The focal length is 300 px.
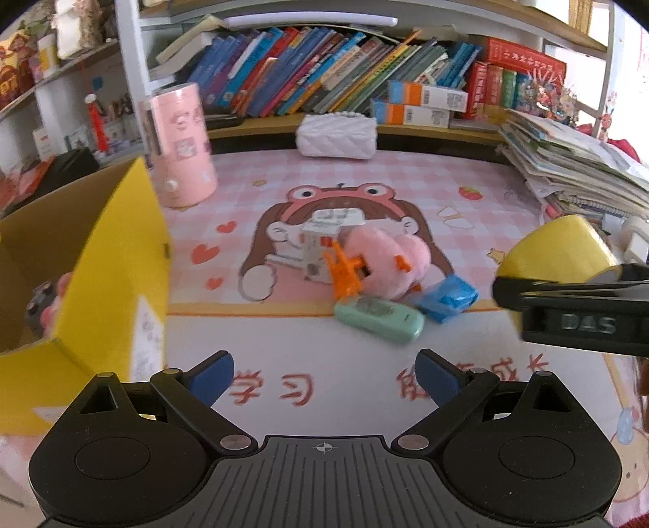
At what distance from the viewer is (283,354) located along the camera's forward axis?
0.218m

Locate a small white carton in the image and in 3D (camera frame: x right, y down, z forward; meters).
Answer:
(321, 244), at (-0.004, -0.028, 0.239)

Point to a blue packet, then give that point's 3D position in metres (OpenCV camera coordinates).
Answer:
(446, 299), at (0.094, 0.015, 0.224)

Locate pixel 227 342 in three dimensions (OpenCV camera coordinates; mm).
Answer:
(-78, 49, 226)

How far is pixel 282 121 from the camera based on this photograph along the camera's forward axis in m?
0.506

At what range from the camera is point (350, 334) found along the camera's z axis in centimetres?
23.0

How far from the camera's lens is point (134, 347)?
16.8cm

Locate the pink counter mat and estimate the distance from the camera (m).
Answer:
(467, 195), 0.379 m

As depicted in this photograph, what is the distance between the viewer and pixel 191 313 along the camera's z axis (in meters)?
0.247

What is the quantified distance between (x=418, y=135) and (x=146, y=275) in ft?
1.585

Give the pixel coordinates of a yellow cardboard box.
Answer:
[118, 252]

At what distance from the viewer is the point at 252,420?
182mm

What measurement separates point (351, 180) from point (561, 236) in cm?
31.3

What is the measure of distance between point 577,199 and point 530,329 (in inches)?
14.67

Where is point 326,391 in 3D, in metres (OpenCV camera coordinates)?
(0.000, 0.076, 0.197)

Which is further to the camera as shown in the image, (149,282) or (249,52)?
(249,52)

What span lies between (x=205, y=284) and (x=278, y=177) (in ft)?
0.710

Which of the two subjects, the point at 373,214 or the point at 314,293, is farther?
the point at 373,214

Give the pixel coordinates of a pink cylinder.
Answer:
(181,144)

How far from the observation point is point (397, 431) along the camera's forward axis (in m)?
0.175

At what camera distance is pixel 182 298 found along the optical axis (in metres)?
0.259

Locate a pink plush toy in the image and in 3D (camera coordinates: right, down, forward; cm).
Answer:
(385, 260), at (4.3, -1.4, 21.7)

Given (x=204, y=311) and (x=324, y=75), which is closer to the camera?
(x=204, y=311)
